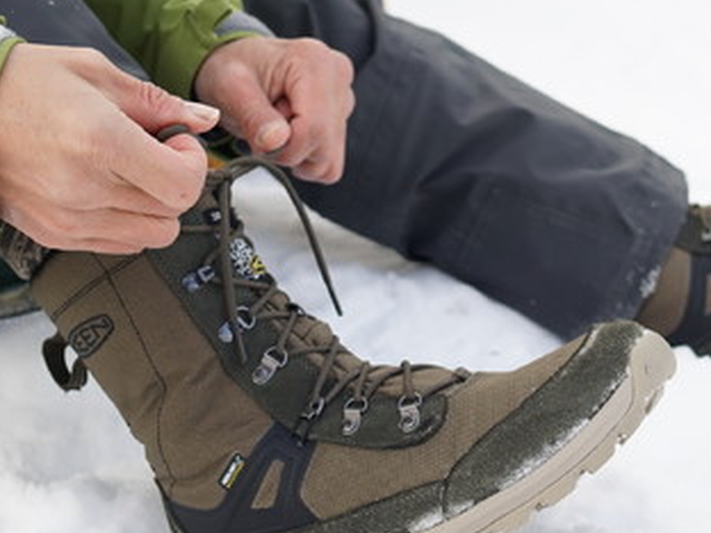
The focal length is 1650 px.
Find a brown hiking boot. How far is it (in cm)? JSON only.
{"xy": [320, 424], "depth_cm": 95.2}
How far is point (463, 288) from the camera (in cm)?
124.5
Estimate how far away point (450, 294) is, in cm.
123.9
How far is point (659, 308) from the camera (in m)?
1.204
